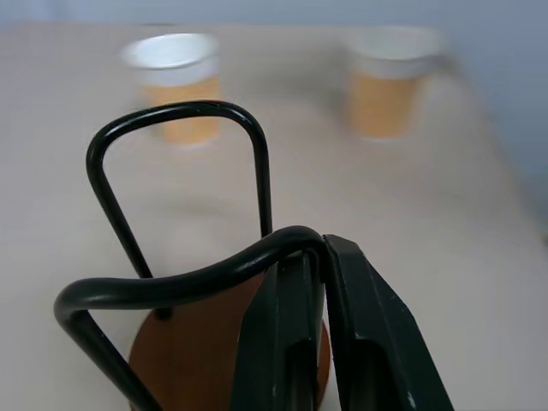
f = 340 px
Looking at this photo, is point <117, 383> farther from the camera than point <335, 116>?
Nope.
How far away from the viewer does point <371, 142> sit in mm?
Around 317mm.
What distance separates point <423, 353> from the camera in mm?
Around 60mm.
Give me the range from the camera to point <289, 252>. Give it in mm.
Around 78mm.
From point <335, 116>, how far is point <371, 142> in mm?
Around 52mm.
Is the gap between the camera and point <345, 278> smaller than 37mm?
Nope.
